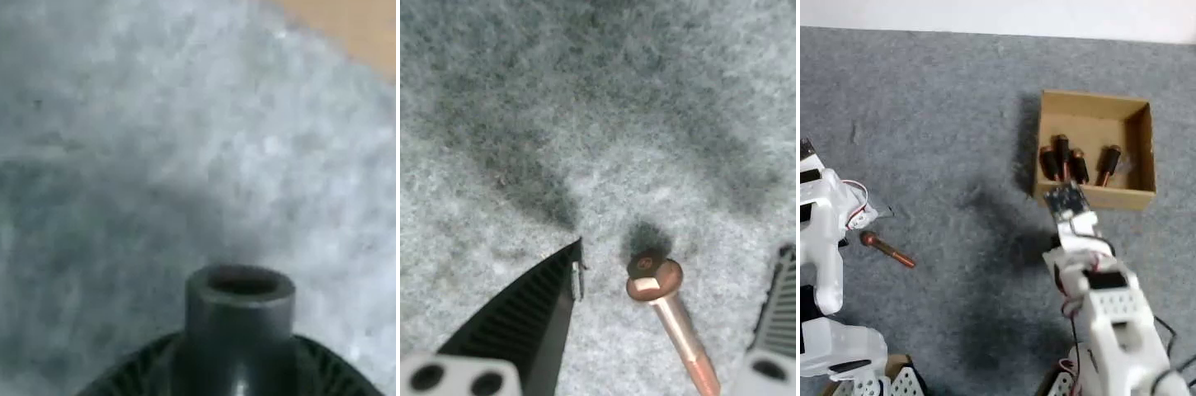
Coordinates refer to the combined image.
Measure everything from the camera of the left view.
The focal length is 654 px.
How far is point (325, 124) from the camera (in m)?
0.14
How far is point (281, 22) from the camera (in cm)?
14.3
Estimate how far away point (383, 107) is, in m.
0.14
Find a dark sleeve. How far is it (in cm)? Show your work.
Pixel: (242, 317)
Opposite edges: (169, 377), (300, 377)
Span in the image = 300 - 169 = 131 px
Real span ≈ 2.3 cm
Depth = focal length · real span / span in the image = 654 · 2.3 / 131 = 11.5 cm
